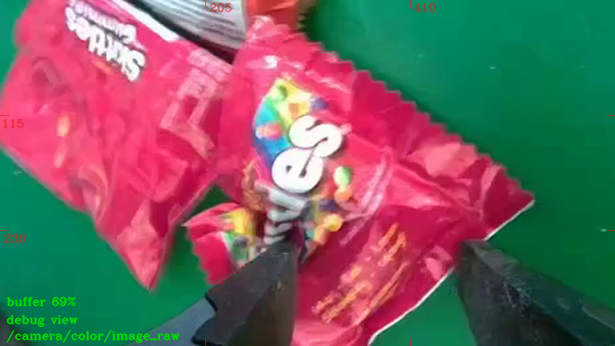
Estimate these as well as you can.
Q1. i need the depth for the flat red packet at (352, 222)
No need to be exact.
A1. 10 cm

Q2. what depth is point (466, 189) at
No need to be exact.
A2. 9 cm

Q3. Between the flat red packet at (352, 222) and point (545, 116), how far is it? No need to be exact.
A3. 5 cm

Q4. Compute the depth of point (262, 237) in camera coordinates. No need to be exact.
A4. 11 cm

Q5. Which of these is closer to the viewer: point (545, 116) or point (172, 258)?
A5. Point (545, 116)

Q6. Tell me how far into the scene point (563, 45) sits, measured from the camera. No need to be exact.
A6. 9 cm

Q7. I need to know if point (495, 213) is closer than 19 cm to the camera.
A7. Yes

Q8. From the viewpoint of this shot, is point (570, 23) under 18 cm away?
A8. Yes

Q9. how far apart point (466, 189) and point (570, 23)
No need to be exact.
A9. 4 cm

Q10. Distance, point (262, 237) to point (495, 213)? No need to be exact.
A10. 5 cm

